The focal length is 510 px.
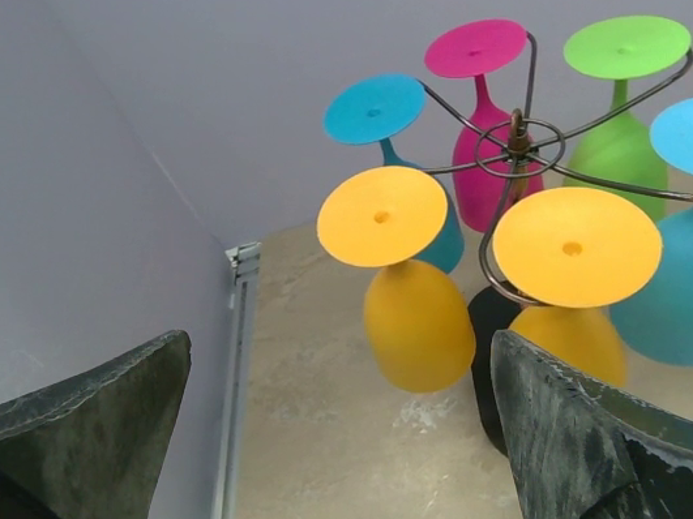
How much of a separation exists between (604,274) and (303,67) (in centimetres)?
50.0

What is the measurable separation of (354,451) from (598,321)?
13.91 inches

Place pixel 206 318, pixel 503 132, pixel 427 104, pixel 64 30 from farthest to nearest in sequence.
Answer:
pixel 206 318 → pixel 427 104 → pixel 64 30 → pixel 503 132

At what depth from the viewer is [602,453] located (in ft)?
0.259

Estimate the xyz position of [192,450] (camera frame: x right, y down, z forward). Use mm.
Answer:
(-181, 225, 604)

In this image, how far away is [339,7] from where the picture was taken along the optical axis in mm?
576

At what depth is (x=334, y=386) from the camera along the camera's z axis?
24.28 inches

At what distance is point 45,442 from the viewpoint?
82mm

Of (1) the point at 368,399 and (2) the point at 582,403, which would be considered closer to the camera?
(2) the point at 582,403

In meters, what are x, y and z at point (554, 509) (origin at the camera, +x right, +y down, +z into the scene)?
(0.041, 0.050, 0.099)

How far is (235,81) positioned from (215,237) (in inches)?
10.82

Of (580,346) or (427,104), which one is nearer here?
(580,346)

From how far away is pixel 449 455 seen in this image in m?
0.524

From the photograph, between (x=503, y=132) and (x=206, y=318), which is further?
(x=206, y=318)

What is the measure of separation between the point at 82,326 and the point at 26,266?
0.257ft

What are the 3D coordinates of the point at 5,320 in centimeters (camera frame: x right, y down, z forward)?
(-27.0, 4.8, 41.0)

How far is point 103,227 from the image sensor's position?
55.8cm

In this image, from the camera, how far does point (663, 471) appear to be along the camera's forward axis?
63mm

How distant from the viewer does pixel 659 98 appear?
0.678m

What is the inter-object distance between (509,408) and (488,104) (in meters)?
0.324

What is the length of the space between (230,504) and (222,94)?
489 millimetres

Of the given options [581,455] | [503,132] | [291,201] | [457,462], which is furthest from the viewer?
[291,201]

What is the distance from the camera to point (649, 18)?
331mm
